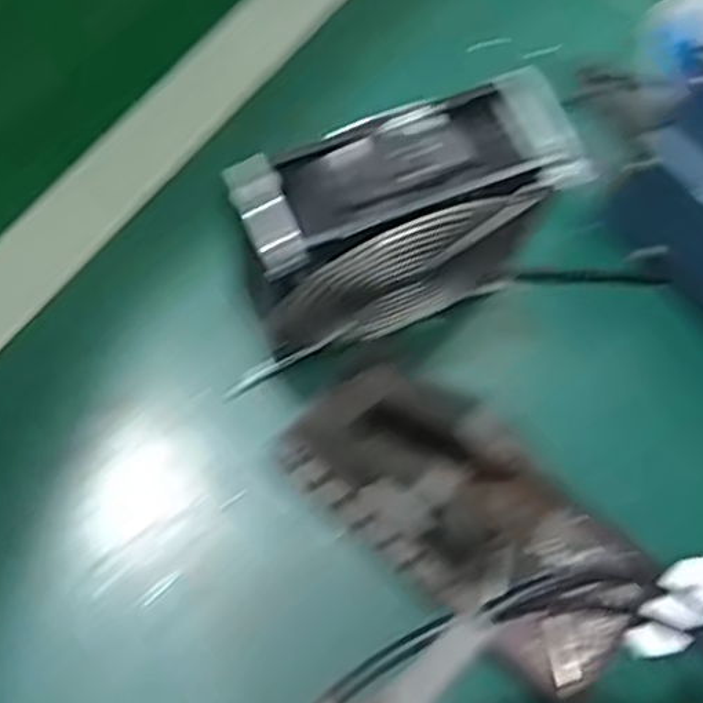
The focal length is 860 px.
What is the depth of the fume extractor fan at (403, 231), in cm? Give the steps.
Endpoints: (246, 271), (588, 160)
Physical size ≈ 14.8 cm
Apparent size = √((588 − 246)² + (271 − 160)²) = 360 px
Depth = focal length × physical size / apparent size = 860 × 14.8 / 360 = 35.4 cm
